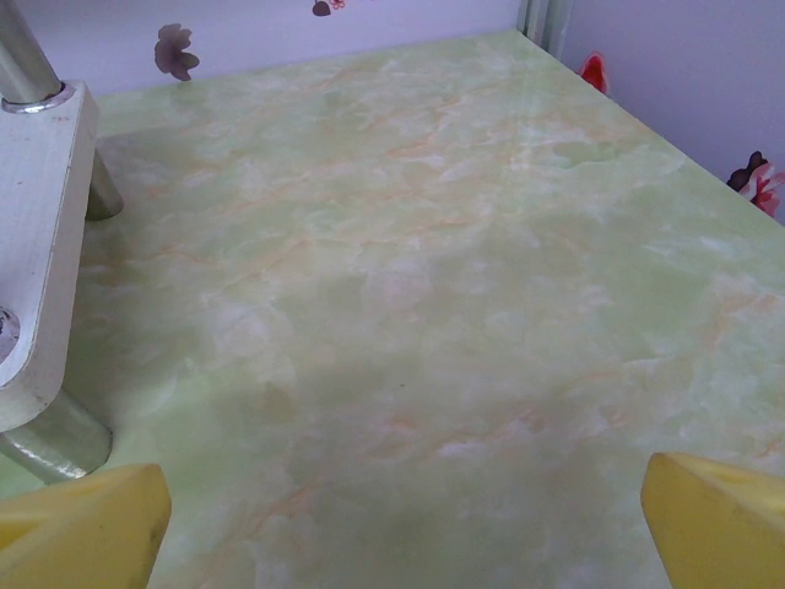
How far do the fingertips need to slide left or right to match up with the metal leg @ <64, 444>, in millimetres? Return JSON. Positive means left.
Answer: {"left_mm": 112}
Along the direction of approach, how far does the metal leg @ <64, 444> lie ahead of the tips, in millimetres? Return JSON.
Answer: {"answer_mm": 53}
